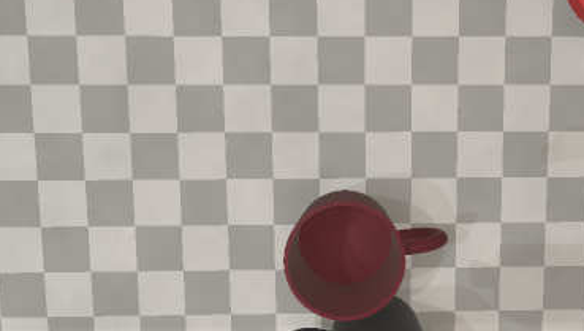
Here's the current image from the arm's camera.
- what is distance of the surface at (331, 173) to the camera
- 449mm
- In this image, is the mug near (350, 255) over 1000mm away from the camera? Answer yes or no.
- No
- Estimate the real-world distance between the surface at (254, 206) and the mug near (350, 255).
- 91mm
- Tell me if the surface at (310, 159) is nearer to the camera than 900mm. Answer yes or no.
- Yes
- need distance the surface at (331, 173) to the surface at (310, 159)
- 21mm
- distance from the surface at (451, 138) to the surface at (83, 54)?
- 308mm
